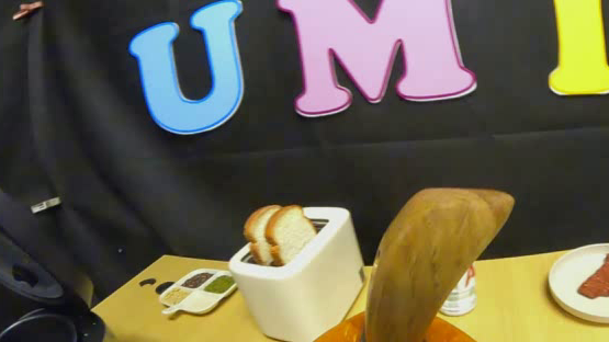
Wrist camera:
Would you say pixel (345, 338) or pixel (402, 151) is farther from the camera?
pixel (402, 151)
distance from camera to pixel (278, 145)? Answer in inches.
29.3 inches
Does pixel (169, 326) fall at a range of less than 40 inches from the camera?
yes
